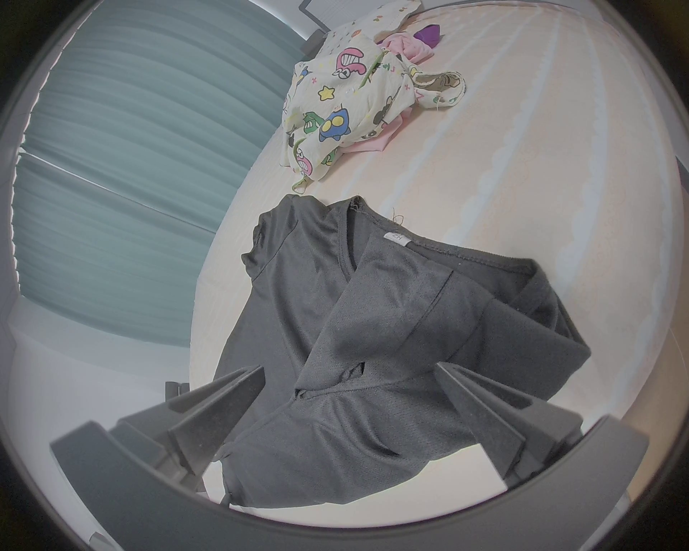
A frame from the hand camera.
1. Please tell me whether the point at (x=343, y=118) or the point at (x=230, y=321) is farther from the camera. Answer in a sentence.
It would be the point at (x=230, y=321).
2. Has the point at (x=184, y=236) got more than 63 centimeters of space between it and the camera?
yes
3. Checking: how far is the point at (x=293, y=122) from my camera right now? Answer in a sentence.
I'd say 21.6 centimeters.
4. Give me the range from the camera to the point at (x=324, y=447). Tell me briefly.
About 13.1 centimeters from the camera.
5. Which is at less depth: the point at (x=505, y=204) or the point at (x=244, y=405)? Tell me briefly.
The point at (x=244, y=405).
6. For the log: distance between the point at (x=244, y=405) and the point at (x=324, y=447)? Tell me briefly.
Straight line: 11.7 centimeters.
